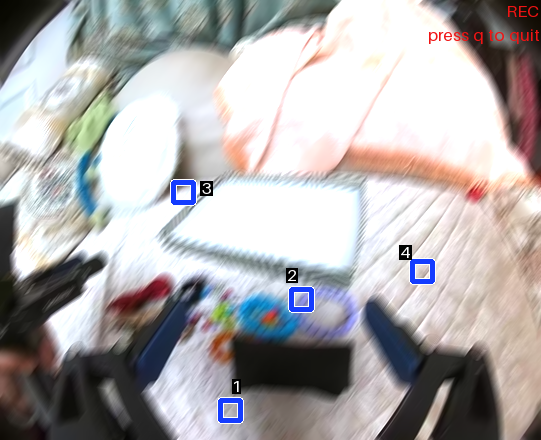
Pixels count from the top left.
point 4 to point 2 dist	17.4 cm
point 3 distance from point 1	55.6 cm
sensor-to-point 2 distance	23.4 cm
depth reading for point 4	23.0 cm
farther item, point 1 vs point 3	point 3
